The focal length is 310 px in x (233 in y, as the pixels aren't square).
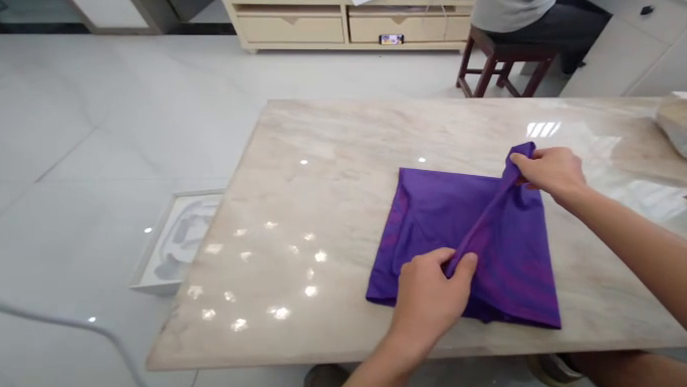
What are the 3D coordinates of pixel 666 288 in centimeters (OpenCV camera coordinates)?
(27.8, 10.9, 25.3)

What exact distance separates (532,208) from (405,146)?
30.3cm

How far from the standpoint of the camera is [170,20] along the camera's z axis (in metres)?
2.19

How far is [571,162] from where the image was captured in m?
0.37

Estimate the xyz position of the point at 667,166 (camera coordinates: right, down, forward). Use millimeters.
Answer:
(698, -72, 575)

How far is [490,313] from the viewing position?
41.2cm

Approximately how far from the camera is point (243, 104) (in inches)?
74.73

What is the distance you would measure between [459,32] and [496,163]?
5.262 ft

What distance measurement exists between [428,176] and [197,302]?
44.3 centimetres

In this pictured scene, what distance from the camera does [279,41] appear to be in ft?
5.79

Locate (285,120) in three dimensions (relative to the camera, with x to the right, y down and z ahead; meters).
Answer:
(-0.136, -0.238, 0.750)

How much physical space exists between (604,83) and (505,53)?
1.291 feet

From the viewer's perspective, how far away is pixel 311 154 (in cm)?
67.1

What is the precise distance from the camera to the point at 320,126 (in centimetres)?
72.5

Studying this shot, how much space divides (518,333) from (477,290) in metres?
0.12

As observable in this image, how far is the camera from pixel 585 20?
2.862 feet

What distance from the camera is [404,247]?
0.51 m
